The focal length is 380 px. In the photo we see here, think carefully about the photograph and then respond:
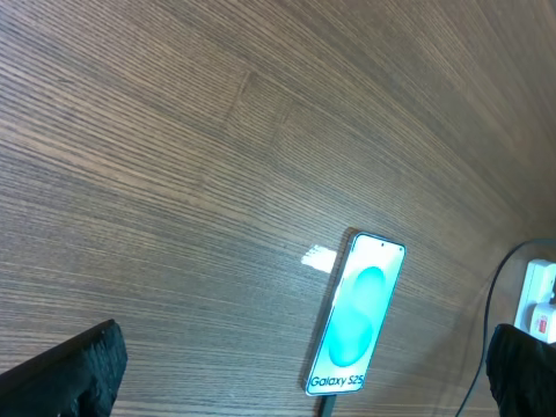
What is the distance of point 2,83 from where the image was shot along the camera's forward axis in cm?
18.4

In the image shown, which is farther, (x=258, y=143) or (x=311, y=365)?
(x=311, y=365)

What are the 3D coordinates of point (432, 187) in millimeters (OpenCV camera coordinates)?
(155, -21, 362)

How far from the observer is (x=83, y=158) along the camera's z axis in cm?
20.6

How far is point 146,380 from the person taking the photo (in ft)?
0.81

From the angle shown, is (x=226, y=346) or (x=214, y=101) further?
(x=226, y=346)

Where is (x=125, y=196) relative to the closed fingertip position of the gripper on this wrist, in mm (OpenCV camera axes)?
(-93, -41, 125)

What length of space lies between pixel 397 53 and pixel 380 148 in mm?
81

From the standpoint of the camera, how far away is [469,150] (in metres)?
0.38

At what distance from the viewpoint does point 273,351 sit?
0.970ft

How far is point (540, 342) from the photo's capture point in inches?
2.94

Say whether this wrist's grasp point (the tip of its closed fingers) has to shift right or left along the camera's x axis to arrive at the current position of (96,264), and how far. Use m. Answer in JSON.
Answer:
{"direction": "left", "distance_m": 0.109}

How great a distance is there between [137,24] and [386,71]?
7.54 inches

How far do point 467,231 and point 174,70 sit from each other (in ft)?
1.15

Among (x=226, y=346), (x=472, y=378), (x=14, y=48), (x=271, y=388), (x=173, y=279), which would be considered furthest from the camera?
(x=472, y=378)

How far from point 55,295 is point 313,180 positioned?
0.583 feet

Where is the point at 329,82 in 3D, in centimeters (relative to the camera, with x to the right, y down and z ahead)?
(3.9, -9.3, 27.7)

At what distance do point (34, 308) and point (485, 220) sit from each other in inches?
17.26

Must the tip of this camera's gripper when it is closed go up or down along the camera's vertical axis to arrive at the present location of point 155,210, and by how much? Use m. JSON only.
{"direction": "up", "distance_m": 0.033}

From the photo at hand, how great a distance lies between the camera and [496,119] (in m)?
0.40

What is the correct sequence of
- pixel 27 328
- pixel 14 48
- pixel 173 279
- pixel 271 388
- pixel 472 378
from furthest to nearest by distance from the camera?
pixel 472 378
pixel 271 388
pixel 173 279
pixel 27 328
pixel 14 48

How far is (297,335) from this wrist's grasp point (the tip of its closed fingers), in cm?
22.1

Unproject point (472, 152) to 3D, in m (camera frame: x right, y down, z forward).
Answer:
(0.210, -0.061, 0.388)

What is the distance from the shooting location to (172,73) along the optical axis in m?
0.22

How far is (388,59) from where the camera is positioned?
303mm

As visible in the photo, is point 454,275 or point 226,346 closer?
point 226,346

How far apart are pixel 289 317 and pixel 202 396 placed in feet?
0.27
